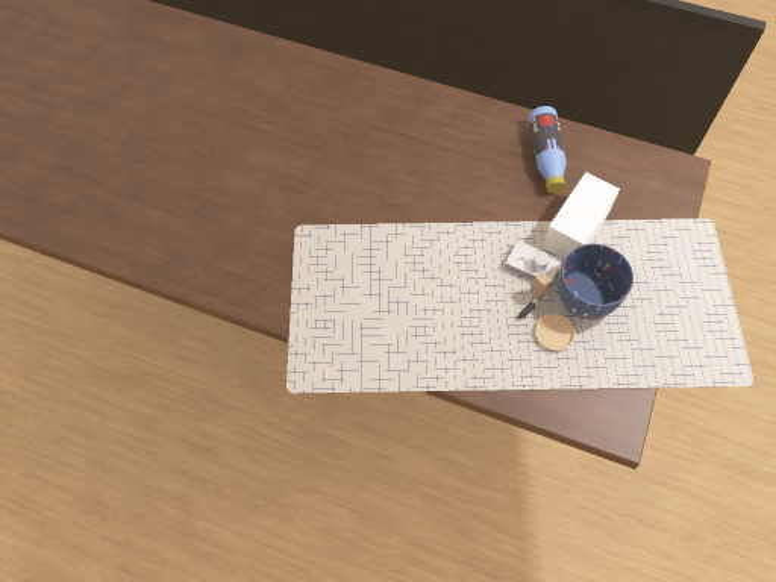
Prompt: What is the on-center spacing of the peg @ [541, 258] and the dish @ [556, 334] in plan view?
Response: approx. 4.4 inches

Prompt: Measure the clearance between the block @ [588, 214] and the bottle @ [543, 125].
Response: approx. 0.8 inches

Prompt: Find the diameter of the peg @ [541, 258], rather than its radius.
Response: approx. 0.9 inches

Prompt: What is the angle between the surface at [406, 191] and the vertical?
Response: approx. 90°

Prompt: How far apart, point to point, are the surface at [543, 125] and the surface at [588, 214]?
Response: approx. 7.9 inches

